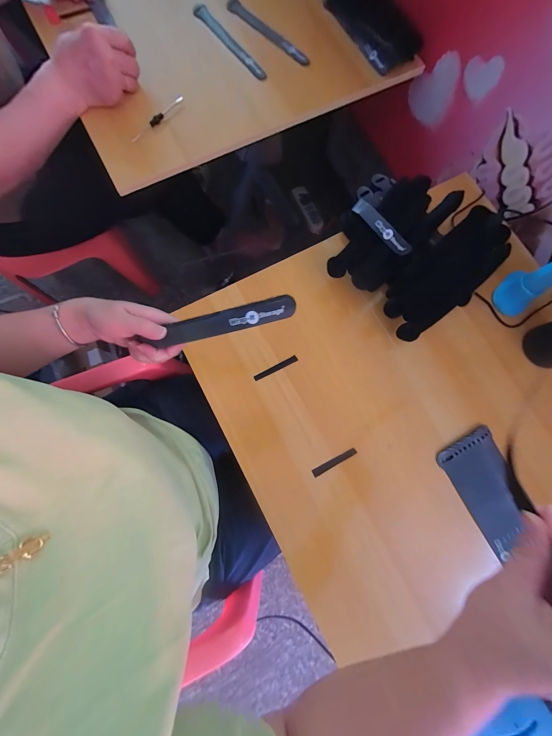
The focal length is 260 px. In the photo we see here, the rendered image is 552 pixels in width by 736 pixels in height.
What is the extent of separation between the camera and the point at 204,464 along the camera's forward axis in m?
0.418

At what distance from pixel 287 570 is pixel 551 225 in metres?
1.055

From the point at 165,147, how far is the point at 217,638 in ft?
2.447

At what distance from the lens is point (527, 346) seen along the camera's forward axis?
17.12 inches

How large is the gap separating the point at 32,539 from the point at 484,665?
318mm

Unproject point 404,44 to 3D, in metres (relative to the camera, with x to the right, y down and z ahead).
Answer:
(0.291, -0.732, 0.597)

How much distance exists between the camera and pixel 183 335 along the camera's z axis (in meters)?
0.287

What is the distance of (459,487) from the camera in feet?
1.216

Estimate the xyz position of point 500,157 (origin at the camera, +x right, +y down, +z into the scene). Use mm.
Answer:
(405, -380, 476)

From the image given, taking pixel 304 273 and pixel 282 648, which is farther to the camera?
pixel 282 648

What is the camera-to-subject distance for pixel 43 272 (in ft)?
2.434

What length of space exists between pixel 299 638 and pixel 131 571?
0.933 m

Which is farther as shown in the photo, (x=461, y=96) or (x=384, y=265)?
(x=461, y=96)

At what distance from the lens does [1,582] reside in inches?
6.17

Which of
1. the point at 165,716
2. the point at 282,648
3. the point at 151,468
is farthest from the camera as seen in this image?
the point at 282,648

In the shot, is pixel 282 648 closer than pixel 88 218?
No

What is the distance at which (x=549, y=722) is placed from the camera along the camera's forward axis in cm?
43.0

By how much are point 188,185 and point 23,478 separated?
3.190 ft

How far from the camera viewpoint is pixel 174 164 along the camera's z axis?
42.4 centimetres

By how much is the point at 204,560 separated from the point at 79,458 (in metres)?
0.238

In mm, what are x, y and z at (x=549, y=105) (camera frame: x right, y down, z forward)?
(425, -407, 410)

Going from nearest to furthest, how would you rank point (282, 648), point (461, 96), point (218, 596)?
point (218, 596), point (461, 96), point (282, 648)

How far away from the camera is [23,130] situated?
0.426m
